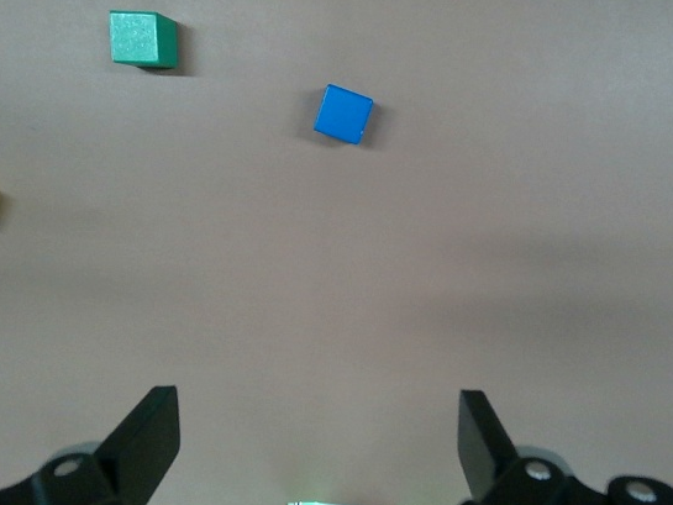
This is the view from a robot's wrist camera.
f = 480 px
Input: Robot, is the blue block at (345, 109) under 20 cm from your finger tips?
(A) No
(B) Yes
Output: A
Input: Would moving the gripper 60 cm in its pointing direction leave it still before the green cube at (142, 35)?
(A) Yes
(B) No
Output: B
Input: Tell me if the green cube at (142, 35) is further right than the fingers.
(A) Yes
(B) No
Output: B
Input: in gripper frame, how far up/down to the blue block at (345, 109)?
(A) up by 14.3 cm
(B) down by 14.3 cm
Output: A
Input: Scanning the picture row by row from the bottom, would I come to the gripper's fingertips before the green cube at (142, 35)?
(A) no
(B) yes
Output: B
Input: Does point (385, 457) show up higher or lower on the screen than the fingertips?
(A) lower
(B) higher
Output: A
